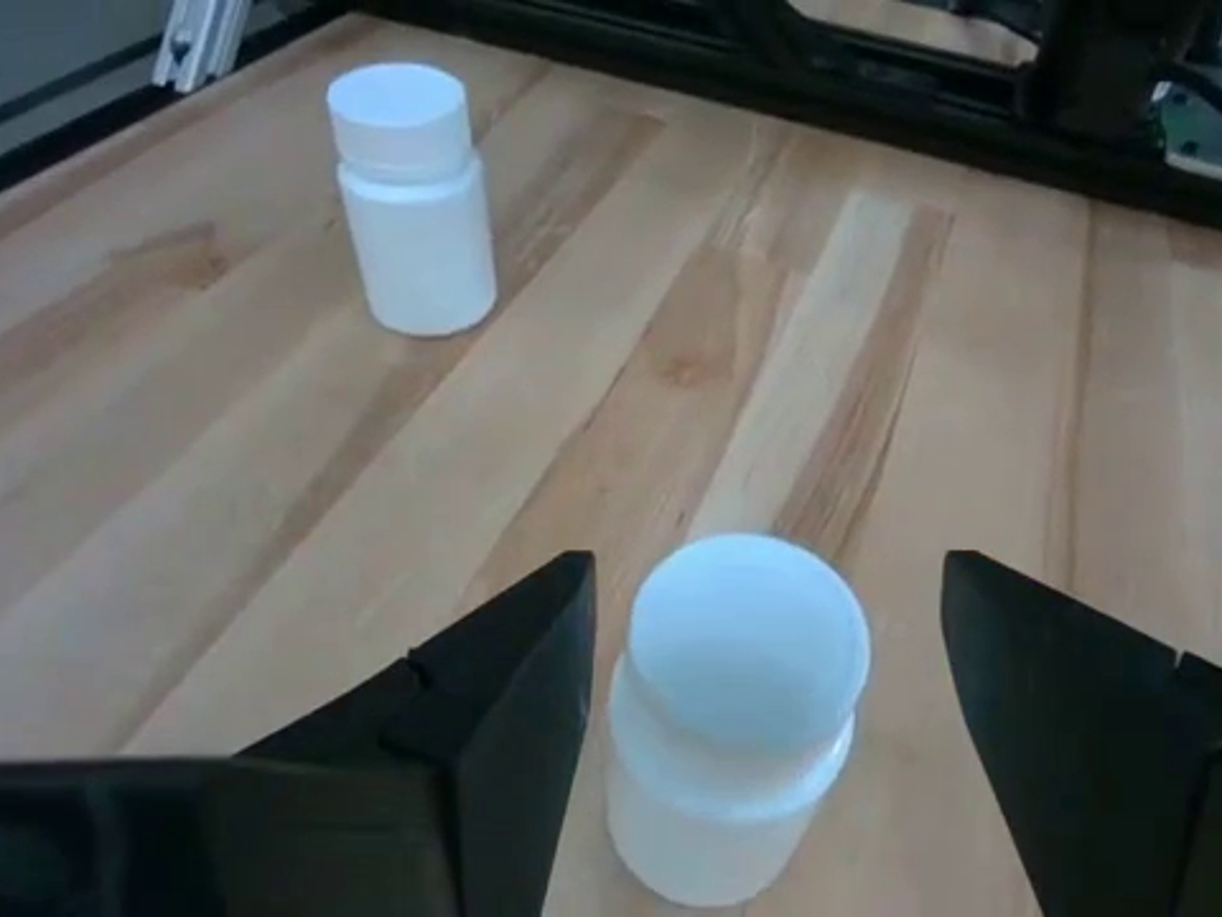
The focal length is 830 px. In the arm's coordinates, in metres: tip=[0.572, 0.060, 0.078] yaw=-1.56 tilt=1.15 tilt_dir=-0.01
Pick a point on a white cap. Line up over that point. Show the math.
White cap: pixel (400, 118)
Going straight down, the gripper lands at: (775, 655)
Gap right in the picture: about -0.091 m
Gap up in the picture: about 0.151 m
Picture right, in the arm's axes = (cos(yaw), sin(yaw)) = (cos(-1.56), sin(-1.56)) = (0.011, -1.000)
Picture up, in the arm's axes = (-sin(yaw), cos(yaw)) = (1.000, 0.011)
Move = gap right * picture right + gap up * picture up = -0.091 * (0.011, -1.000) + 0.151 * (1.000, 0.011) = (0.150, 0.093) m
Goal = tip + move = (0.572, 0.060) + (0.150, 0.093) = (0.722, 0.153) m
Length of the move = sqrt(0.150^2 + 0.093^2) = 0.176 m
Lined up before the move (within 0.02 m)? 0.176 >= 0.02, so no
